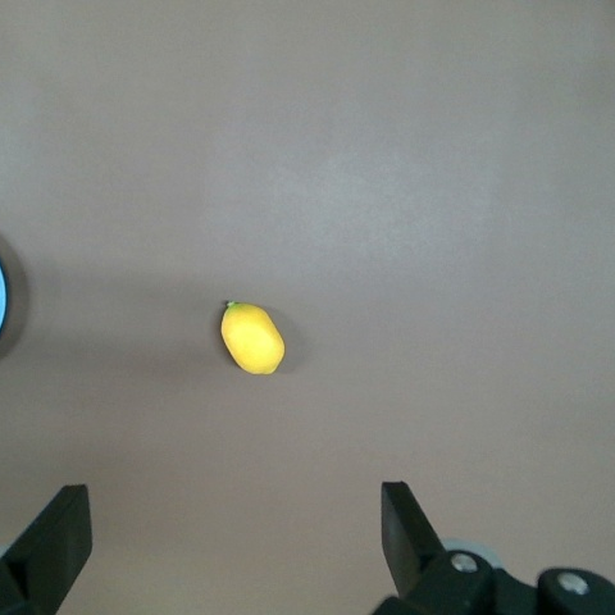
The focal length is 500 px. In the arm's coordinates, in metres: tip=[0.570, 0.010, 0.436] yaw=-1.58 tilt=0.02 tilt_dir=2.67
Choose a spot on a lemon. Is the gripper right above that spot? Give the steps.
Lemon: at (254, 340)
Going straight down, the gripper lands at: (258, 318)
Error right in the picture ~ -0.006 m
Error up in the picture ~ -0.022 m
Picture right, in the arm's axes = (cos(yaw), sin(yaw)) = (cos(-1.58), sin(-1.58)) = (-0.009, -1.000)
Picture up, in the arm's axes = (-sin(yaw), cos(yaw)) = (1.000, -0.009)
Move = error right * picture right + error up * picture up = -0.006 * (-0.009, -1.000) + (-0.022) * (1.000, -0.009) = (-0.022, 0.006) m
New position = tip + move = (0.570, 0.010) + (-0.022, 0.006) = (0.548, 0.016) m
Distance to move = sqrt((-0.022)**2 + 0.006**2) = 0.023 m
Lined up (within 0.02 m)? 0.023 >= 0.02, so no
